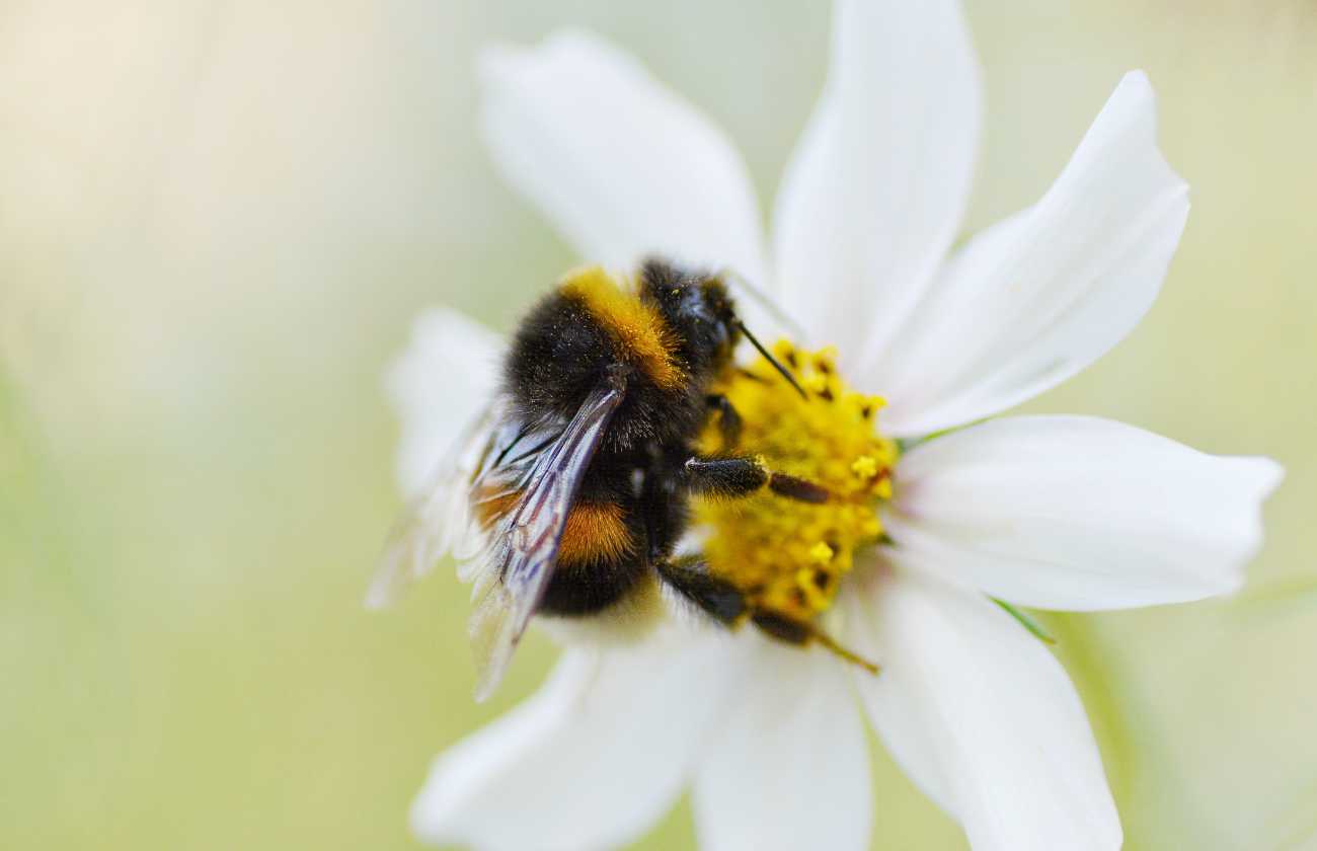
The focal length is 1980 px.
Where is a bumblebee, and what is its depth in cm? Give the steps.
Location: (602, 465)
Edges: (479, 694), (724, 284)
Size in pixels = √((724 - 479)² + (694 - 284)²) = 478 px
Actual size ≈ 2.1 cm
Depth = focal length · actual size / size in pixels = 1980 · 2.1 / 478 = 8.7 cm
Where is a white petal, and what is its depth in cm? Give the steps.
Location: (1080, 514)
Edges: (896, 500), (1259, 525)
Size in pixels = √((1259 - 896)² + (525 - 500)²) = 364 px
Actual size ≈ 1.5 cm
Depth = focal length · actual size / size in pixels = 1980 · 1.5 / 364 = 8.2 cm
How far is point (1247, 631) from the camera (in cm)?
9.6
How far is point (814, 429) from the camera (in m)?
0.091
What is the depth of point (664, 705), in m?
0.097
